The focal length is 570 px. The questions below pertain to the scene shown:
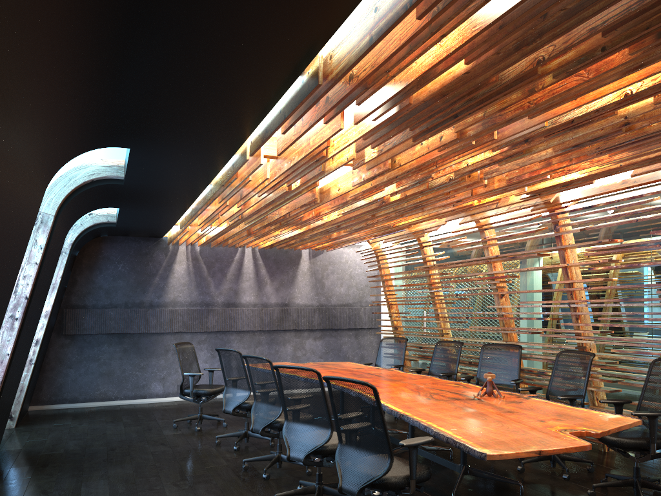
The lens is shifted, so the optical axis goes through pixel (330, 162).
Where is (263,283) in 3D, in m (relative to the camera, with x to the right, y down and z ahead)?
(-1.37, 2.46, 11.58)

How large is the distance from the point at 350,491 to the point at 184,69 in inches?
113

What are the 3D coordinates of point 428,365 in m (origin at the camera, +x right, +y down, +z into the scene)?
(1.89, 3.88, 10.88)

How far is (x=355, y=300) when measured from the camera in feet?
40.2

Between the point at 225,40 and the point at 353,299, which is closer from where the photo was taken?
the point at 225,40

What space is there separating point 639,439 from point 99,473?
16.5ft

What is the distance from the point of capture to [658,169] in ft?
16.8

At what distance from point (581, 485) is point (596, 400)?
151 centimetres

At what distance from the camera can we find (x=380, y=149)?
479 centimetres

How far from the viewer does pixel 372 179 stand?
5685mm

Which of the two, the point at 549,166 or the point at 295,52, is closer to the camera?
the point at 295,52

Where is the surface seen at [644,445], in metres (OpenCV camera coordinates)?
(2.57, 2.31, 4.63)

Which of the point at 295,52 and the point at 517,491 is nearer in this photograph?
the point at 295,52

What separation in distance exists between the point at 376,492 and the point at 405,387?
241cm

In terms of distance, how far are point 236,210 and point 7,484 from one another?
3.67 m

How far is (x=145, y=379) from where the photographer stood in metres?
10.4

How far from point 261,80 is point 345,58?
697 millimetres

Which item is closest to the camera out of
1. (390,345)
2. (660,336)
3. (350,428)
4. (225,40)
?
(225,40)

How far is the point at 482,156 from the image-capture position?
16.3ft

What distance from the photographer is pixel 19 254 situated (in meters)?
4.31

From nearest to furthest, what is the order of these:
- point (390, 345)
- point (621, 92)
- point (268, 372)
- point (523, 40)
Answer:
point (523, 40) → point (621, 92) → point (268, 372) → point (390, 345)

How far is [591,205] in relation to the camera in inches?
237

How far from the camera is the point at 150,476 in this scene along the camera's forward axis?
18.3 feet
